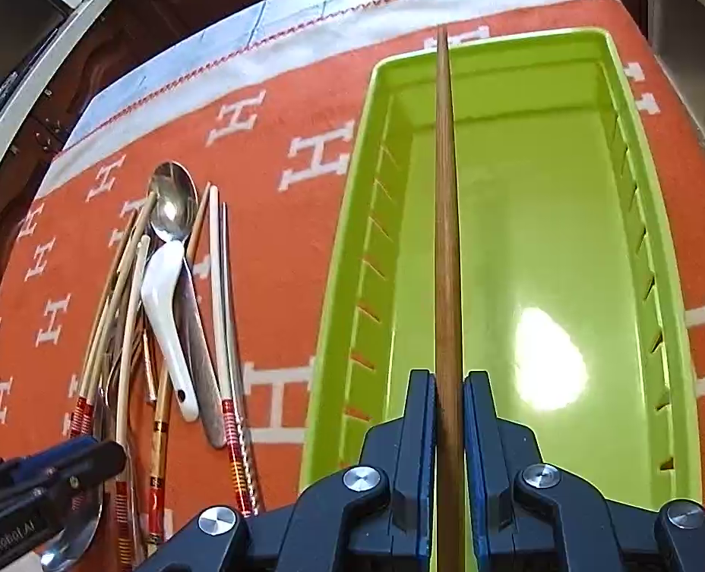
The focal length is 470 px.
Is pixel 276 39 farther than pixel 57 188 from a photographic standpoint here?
No

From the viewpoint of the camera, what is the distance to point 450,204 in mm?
139

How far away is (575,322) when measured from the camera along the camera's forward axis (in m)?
0.167

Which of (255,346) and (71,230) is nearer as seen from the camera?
(255,346)

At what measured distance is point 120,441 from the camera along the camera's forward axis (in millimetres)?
231

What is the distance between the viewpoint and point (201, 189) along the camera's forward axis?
1.052 feet

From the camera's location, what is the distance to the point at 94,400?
10.34 inches

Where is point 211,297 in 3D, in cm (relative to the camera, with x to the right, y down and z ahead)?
(-8.3, 0.7, 26.5)

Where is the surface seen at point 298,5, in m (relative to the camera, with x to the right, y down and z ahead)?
(-0.070, -0.290, 0.425)

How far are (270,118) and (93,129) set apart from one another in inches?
14.07

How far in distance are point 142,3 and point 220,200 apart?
885 millimetres

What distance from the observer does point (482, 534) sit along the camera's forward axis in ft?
0.226

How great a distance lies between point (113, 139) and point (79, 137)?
14.5cm

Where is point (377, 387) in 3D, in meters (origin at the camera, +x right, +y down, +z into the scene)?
(0.010, 0.041, 0.184)

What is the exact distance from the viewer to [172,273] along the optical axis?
10.47 inches

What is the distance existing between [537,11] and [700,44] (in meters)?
0.664

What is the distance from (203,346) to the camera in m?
0.247

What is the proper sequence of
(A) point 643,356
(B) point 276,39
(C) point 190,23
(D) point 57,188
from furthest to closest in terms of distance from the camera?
(C) point 190,23, (D) point 57,188, (B) point 276,39, (A) point 643,356

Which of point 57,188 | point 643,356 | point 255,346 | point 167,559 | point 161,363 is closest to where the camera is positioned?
point 167,559

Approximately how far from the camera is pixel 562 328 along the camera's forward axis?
169 mm

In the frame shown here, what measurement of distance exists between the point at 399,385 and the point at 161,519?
15.2 centimetres

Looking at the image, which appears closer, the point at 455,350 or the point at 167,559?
the point at 167,559

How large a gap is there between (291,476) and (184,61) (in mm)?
482
